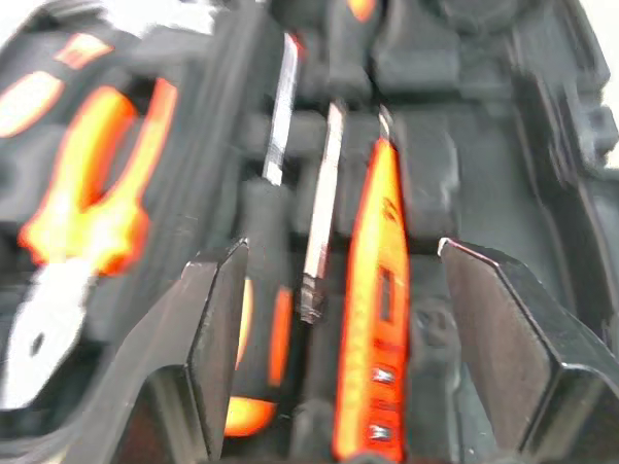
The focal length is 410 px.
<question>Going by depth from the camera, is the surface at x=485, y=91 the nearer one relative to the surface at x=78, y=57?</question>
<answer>Yes.</answer>
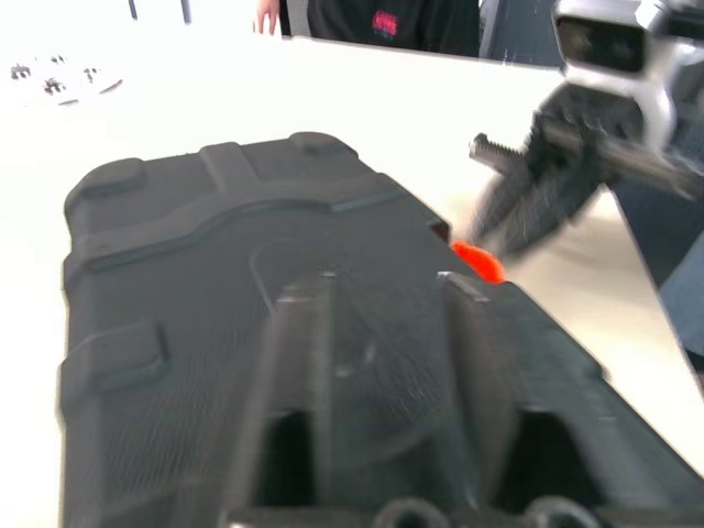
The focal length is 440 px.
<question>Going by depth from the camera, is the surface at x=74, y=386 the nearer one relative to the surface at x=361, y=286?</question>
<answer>Yes.</answer>
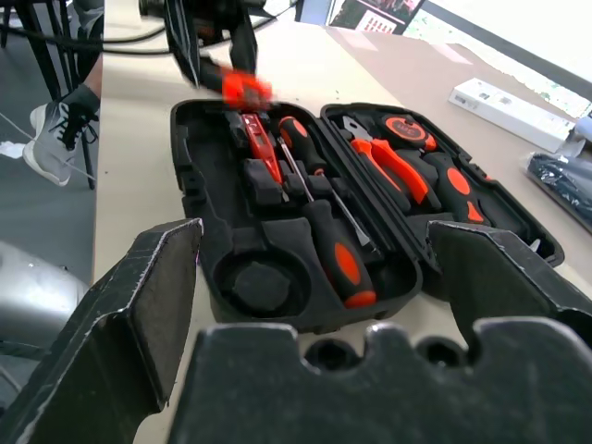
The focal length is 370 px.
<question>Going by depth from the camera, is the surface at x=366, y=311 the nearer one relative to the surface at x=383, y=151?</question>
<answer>Yes.</answer>
